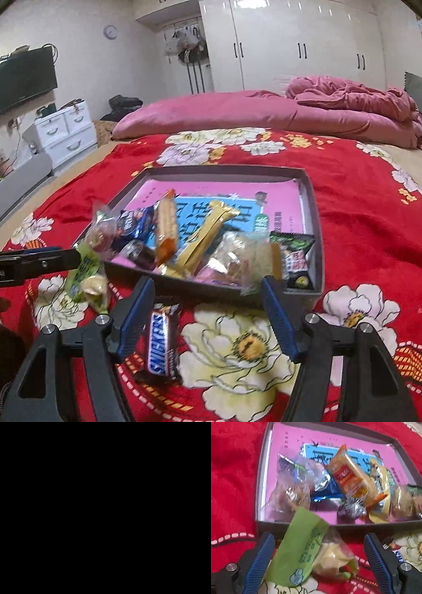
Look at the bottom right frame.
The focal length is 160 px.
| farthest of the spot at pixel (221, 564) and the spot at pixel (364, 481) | the spot at pixel (364, 481) |
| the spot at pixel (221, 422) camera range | 227 mm |
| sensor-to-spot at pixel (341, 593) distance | 157 mm |
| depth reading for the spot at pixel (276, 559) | 137 mm |
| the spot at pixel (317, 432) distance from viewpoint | 294 mm |
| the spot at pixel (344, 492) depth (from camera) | 214 mm |
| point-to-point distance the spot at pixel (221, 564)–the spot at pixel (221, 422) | 251 mm |
